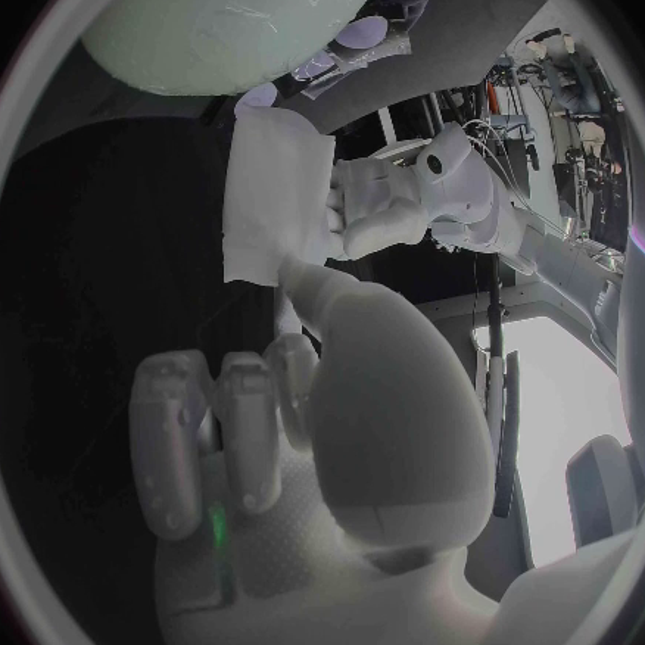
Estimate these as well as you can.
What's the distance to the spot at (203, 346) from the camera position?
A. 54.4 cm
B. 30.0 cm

A

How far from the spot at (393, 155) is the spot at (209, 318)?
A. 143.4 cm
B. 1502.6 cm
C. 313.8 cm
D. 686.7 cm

A

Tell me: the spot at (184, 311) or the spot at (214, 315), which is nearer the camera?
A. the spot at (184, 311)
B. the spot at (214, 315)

A

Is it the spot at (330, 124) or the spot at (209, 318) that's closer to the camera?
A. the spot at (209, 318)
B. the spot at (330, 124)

B

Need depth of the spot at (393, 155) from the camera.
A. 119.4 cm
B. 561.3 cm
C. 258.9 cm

A

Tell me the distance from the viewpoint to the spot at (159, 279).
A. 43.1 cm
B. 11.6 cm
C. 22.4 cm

A

